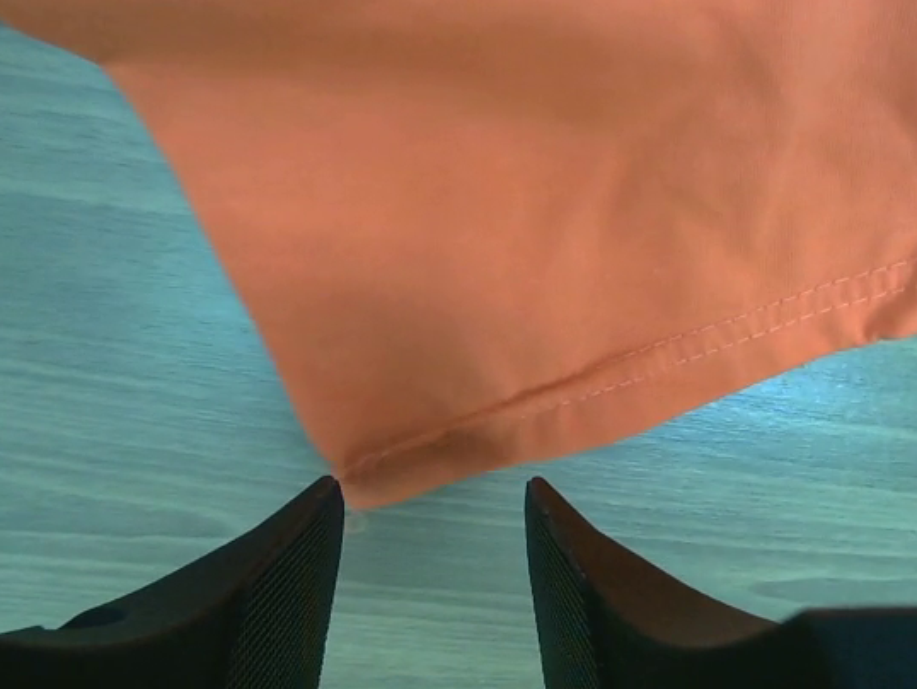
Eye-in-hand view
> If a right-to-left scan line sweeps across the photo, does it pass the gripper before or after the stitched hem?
After
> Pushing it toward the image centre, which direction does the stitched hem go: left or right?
Left
